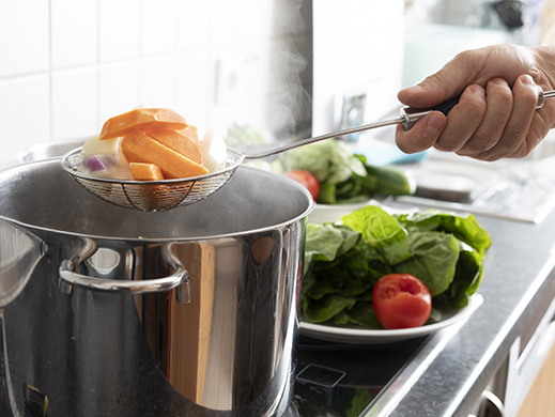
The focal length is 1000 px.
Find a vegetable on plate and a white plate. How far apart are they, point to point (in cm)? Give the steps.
Vegetable on plate: pixel (385, 255), depth ≈ 112.0 cm
White plate: pixel (386, 335), depth ≈ 104.1 cm
Gap in the image plane ≈ 8.0 cm
Depth gap = 112.0 - 104.1 = 7.9 cm
Distance = √(gap in the image plane² + depth gap²) = √(8.0² + 7.9²) = 11.2 cm
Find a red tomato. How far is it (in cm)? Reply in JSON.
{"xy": [401, 302], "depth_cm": 105.0}
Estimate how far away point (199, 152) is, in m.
0.933
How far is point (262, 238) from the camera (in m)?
0.810
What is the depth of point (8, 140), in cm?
113.0
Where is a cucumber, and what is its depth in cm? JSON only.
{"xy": [391, 181], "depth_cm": 162.9}
